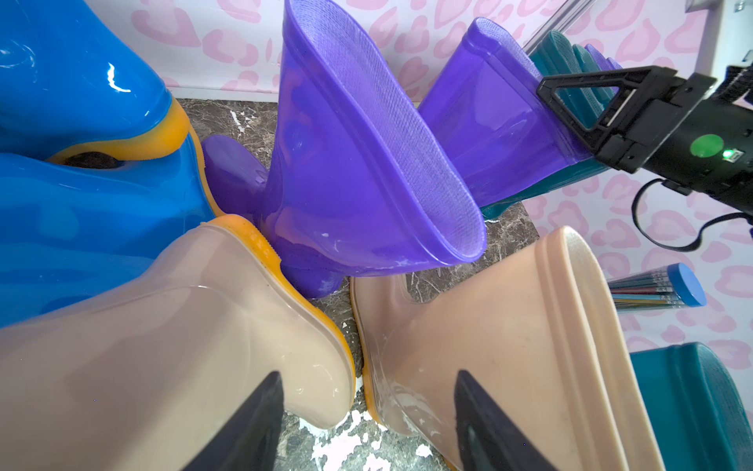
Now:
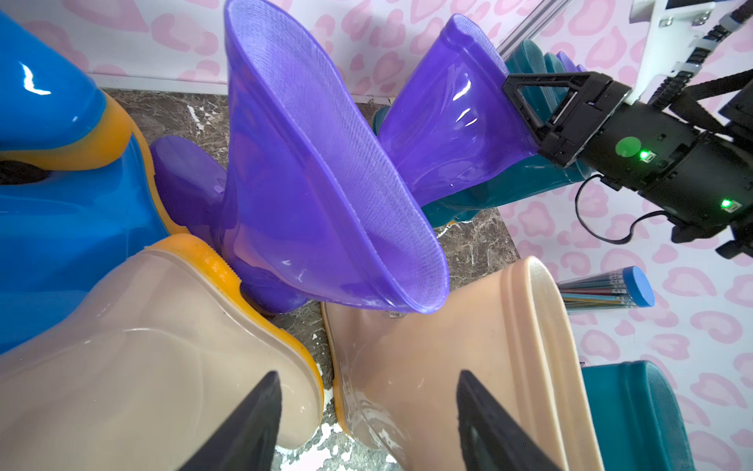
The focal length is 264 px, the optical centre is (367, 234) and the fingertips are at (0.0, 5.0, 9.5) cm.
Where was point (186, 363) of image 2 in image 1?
[237, 323]
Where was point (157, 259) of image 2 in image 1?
[212, 232]
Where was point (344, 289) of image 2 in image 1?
[377, 253]
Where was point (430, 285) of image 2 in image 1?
[467, 243]
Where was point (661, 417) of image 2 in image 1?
[719, 403]
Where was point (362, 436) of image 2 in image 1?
[394, 423]
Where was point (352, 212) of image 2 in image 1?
[395, 168]
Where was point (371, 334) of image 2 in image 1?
[400, 319]
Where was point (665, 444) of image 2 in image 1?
[724, 429]
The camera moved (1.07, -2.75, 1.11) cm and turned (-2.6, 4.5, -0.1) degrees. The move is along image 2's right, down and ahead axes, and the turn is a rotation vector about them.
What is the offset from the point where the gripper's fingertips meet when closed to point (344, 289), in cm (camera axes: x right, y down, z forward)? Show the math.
In image 1: (377, 253)
Lens distortion: small
With the camera's turn undone = (377, 253) rotated by (2.6, -4.5, 0.1) degrees = (356, 241)
Parallax in y = 241 - 289 = -48 px
Pixels from centre = 241 - 234 = 7 px
Depth = (focal length · move down - pixels from centre · move ahead) / parallax = (264 · (-2.75) - 7 · 1.11) / (-48) = (-726 - 7.77) / (-48) = -733.77 / (-48) = 15.3 cm
Right of the camera ≈ -1.4 cm
Down from the camera ≈ 2.9 cm
From the fingertips = (right, down, depth) - fingertips = (-1.4, 2.9, 15.3) - (0.0, 5.0, 9.5) = (-1.4, -2.1, 5.8) cm
Between the fingers? no
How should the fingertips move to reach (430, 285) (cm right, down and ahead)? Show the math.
In image 1: (467, 243)
Lens distortion: small
With the camera's turn undone = (467, 243) rotated by (2.6, -4.5, 0.1) degrees = (444, 231)
Parallax in y = 231 - 285 = -54 px
Pixels from centre = 231 - 234 = -3 px
Depth = (focal length · move down - pixels from centre · move ahead) / parallax = (264 · (-2.75) - (-3) · 1.11) / (-54) = (-726 - (-3.33)) / (-54) = -722.67 / (-54) = 13.4 cm
Right of the camera ≈ 3.2 cm
Down from the camera ≈ 2.4 cm
From the fingertips = (right, down, depth) - fingertips = (3.2, 2.4, 13.4) - (0.0, 5.0, 9.5) = (3.2, -2.6, 3.9) cm
Between the fingers? no
